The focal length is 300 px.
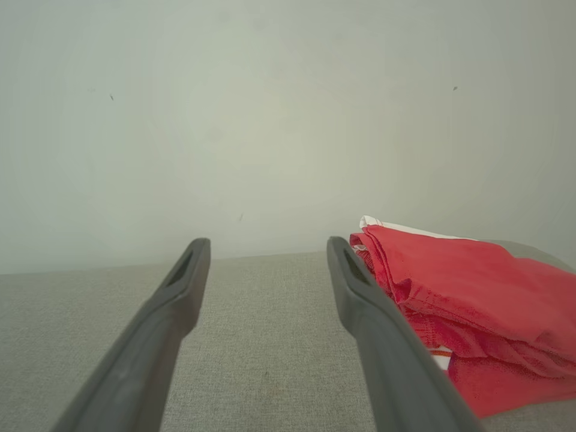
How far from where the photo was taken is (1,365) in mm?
217

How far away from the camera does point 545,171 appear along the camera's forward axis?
18.49 inches

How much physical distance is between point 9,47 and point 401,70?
59.7 cm

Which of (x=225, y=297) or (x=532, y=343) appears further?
(x=225, y=297)

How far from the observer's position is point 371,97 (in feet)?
1.44

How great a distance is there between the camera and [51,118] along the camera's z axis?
1.504ft

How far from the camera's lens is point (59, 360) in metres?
0.22

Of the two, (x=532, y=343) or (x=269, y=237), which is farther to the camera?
(x=269, y=237)

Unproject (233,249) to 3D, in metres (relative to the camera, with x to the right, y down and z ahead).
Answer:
(-0.103, 0.064, 0.553)

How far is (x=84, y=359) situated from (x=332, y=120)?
417 mm

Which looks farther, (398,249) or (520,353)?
(398,249)

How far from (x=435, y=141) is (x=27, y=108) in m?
0.66

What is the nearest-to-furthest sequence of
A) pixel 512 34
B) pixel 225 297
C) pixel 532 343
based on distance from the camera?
pixel 532 343, pixel 225 297, pixel 512 34

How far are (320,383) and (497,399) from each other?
113 mm

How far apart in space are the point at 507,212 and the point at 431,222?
4.88 inches

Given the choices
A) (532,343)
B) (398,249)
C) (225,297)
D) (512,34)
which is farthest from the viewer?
(512,34)

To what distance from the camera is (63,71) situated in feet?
1.42

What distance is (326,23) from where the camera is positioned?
40.6cm

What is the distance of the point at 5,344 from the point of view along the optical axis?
9.25 inches

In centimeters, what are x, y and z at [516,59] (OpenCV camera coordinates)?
(32.1, -22.0, 41.0)

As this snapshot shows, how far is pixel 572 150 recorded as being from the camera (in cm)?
45.2

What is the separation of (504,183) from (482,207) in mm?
50

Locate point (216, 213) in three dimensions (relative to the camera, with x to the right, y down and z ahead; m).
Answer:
(-0.127, -0.003, 0.524)
